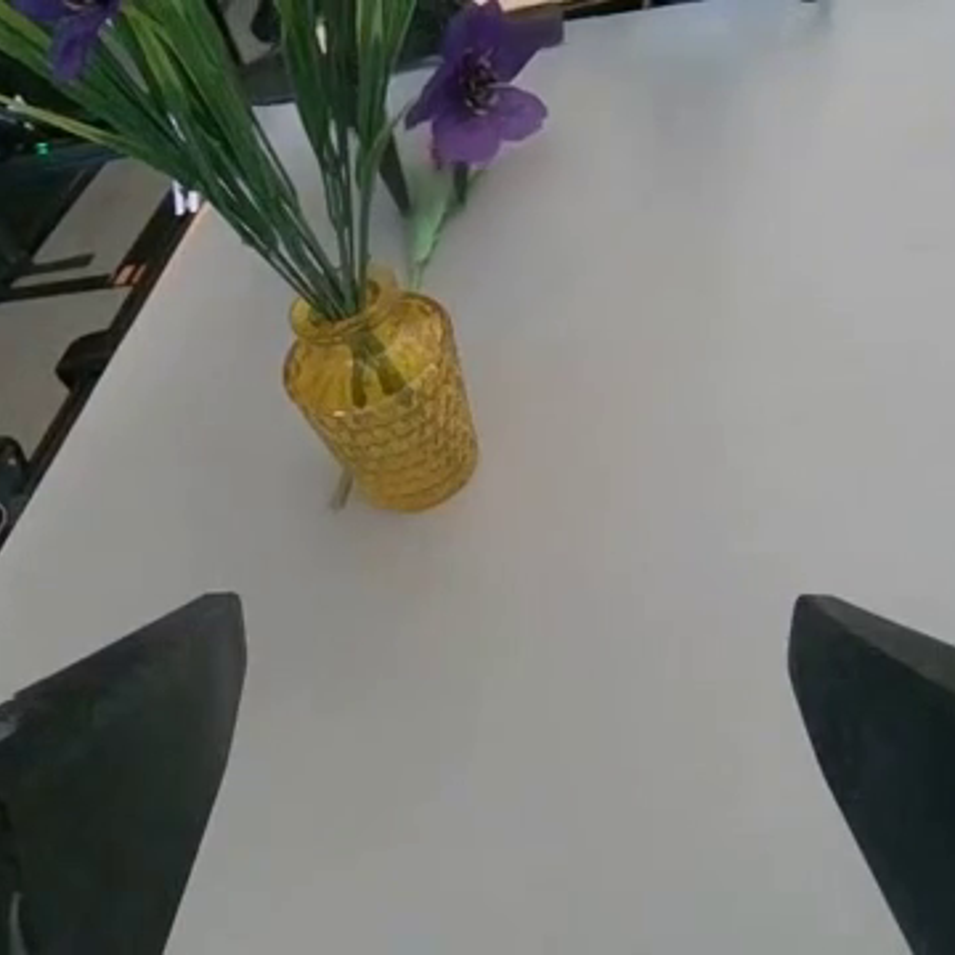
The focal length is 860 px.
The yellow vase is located 0.239 m from the end effector's fingertips.
